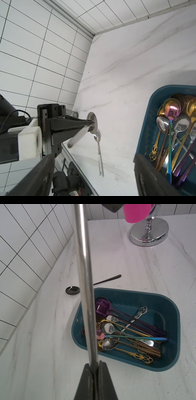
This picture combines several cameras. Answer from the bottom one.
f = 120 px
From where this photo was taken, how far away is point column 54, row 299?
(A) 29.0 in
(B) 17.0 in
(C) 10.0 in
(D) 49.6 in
B
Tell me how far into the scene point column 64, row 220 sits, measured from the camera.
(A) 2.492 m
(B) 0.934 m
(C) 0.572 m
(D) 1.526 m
C
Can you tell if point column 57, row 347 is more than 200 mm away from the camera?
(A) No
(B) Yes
B
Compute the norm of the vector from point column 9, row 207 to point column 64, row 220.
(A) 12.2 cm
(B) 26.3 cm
B
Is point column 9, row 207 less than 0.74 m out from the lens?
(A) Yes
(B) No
A
